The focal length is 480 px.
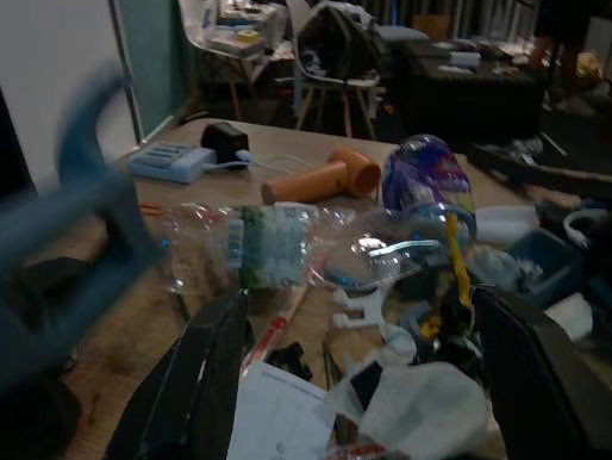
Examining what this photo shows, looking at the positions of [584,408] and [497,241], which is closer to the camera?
[584,408]

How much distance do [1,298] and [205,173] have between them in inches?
17.27

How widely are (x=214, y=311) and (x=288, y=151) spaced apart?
550mm

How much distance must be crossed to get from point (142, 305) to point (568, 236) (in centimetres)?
32.0

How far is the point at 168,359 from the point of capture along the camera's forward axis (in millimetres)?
82

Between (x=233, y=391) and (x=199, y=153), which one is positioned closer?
(x=233, y=391)

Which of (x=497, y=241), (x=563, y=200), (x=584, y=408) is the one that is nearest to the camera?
(x=584, y=408)

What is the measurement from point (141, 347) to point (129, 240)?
0.155 meters

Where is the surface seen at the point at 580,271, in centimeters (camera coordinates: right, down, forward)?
(19.1, 2.9, 33.2)

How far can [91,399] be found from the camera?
0.287m

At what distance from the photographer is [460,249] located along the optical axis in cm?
33.1

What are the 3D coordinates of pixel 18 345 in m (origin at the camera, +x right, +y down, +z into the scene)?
(-0.092, 0.037, 0.159)

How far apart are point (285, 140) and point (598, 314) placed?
0.457 m

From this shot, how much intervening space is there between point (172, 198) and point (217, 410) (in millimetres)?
467

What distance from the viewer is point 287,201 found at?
484mm

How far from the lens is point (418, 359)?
27.6 cm

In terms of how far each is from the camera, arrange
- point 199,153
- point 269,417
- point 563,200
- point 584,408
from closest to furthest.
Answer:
point 584,408 < point 269,417 < point 563,200 < point 199,153

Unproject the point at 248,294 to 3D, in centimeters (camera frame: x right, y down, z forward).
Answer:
(-4.3, 4.7, 35.7)

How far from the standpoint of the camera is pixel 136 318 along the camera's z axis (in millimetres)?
354

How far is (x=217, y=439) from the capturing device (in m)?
0.083

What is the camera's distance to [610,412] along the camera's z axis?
0.067m

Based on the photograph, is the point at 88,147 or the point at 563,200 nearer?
the point at 88,147

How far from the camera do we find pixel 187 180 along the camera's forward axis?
0.553m
